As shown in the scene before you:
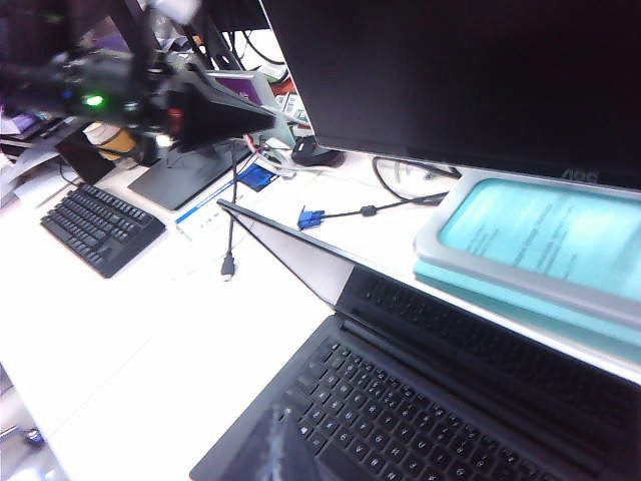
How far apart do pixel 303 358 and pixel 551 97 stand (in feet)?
1.152

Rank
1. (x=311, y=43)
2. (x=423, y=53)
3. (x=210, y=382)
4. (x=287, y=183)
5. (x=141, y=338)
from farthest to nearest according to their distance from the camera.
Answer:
(x=287, y=183), (x=141, y=338), (x=210, y=382), (x=311, y=43), (x=423, y=53)

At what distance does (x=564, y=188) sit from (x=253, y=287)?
0.404 metres

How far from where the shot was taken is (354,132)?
44.4 cm

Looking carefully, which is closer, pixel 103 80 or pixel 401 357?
pixel 103 80

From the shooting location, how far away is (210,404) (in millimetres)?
523

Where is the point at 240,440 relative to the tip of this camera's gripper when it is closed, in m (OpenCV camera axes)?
(-0.077, 0.165, 0.363)

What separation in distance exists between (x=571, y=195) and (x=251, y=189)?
0.516 meters

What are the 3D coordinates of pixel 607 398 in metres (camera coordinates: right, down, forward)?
(0.216, 0.122, 0.351)

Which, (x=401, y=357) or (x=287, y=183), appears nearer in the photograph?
(x=401, y=357)

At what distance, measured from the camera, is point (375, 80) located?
0.374 m

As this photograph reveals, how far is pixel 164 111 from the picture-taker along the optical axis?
341mm

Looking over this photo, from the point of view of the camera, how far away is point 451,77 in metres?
0.324

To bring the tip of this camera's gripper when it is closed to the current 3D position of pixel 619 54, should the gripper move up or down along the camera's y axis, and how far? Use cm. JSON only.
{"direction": "up", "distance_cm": 13.6}

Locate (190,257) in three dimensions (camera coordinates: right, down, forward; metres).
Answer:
(-0.221, 0.029, 0.743)

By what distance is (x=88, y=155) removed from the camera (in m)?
1.084

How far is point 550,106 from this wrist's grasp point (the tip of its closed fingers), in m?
0.275

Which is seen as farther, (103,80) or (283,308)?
(283,308)

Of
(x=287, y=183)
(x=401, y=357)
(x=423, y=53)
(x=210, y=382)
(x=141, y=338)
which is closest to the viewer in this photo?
(x=423, y=53)

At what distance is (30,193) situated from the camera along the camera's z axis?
3.798 ft

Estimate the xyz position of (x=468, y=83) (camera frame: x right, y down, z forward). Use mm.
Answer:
(99, -108, 319)

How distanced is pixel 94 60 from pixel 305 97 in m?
0.192

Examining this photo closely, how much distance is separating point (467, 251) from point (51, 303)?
711 millimetres

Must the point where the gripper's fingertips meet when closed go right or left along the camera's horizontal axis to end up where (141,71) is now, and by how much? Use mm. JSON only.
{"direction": "left", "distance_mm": 125}

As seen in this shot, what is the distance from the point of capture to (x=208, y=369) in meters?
0.561

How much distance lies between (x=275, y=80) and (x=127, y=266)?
471 mm

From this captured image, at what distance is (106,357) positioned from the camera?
0.640 m
